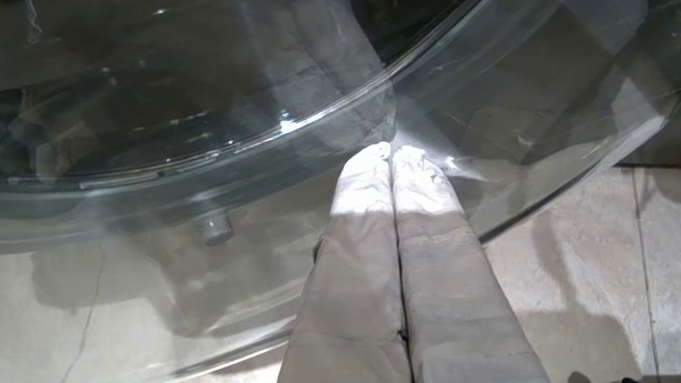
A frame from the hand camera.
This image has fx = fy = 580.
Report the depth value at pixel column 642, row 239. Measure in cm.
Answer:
74.6 centimetres.
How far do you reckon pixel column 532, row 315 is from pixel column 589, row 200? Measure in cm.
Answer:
17.7 centimetres.
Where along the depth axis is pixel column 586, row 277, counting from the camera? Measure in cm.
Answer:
72.6 centimetres.
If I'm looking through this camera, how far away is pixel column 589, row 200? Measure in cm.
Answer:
76.7 centimetres.
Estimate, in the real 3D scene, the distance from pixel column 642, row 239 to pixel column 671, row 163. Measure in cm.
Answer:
11.2 centimetres.
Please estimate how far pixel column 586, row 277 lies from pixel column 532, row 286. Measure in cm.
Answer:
7.0 centimetres.
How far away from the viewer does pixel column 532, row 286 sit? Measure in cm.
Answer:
72.1 centimetres.
